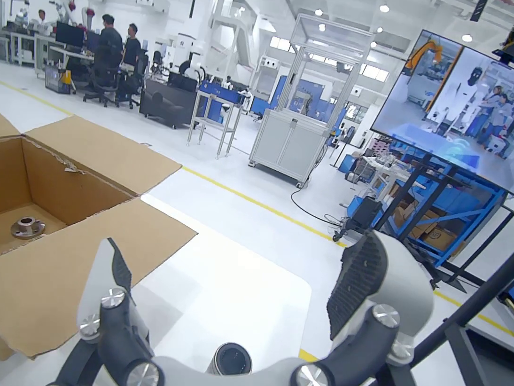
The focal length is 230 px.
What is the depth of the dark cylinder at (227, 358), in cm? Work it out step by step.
Real span ≈ 5.1 cm
Opposite edges: (212, 358), (251, 358)
Apparent span = 251 - 212 = 39 px
Distance = focal length * real span / apparent span = 230 * 5.1 / 39 = 30.1 cm
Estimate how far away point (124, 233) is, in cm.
28.6
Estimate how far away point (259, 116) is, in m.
5.64
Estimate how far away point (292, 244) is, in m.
1.93
